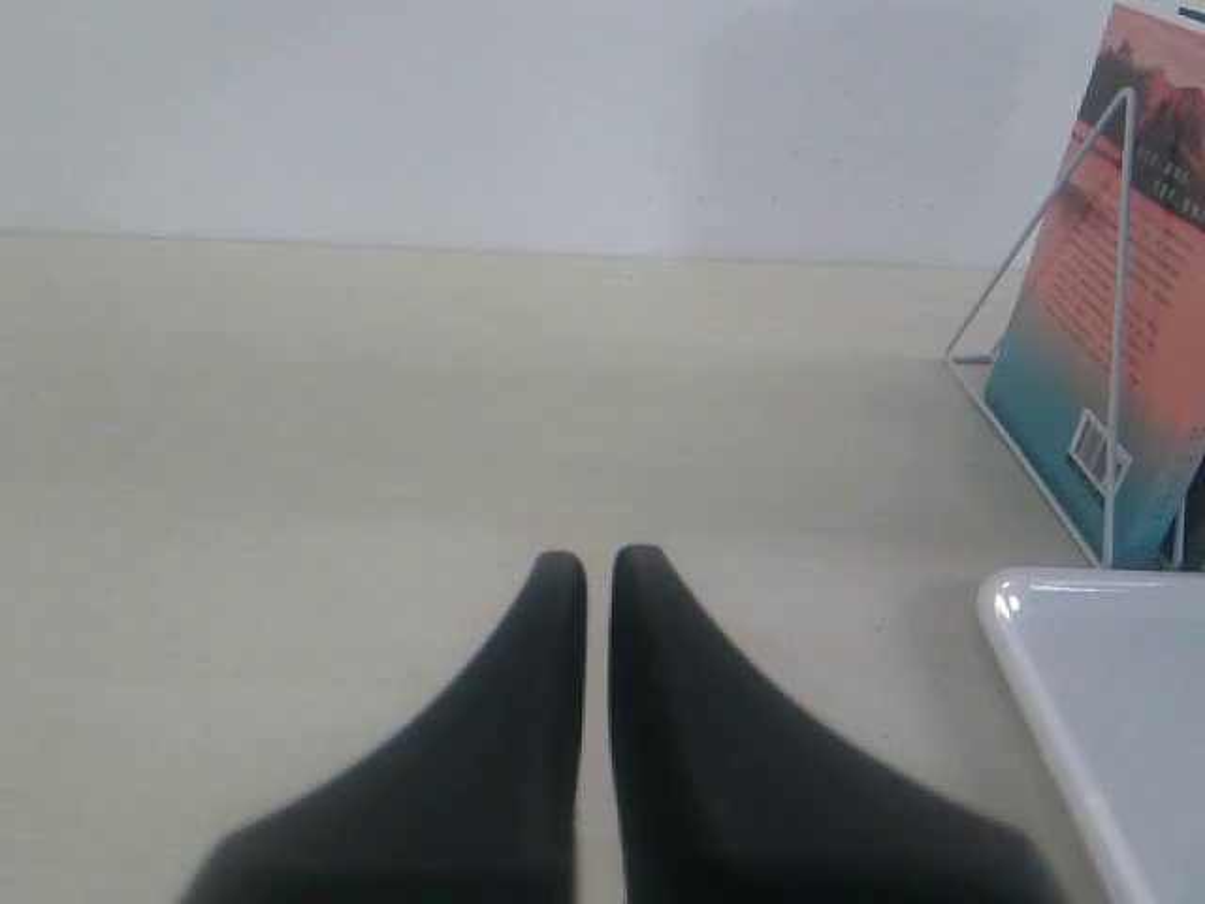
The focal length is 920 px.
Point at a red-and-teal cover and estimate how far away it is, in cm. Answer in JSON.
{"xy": [1083, 358], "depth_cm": 44.2}
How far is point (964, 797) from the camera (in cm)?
31.0
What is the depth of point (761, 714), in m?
0.079
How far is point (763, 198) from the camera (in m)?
0.672
